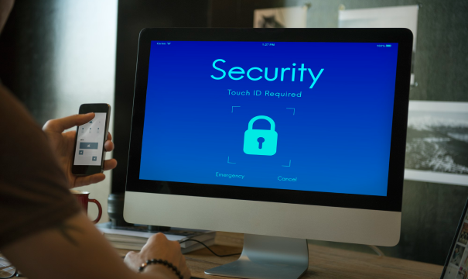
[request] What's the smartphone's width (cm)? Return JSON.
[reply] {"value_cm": 5.4}
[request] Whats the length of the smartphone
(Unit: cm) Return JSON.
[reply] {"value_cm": 13.2}
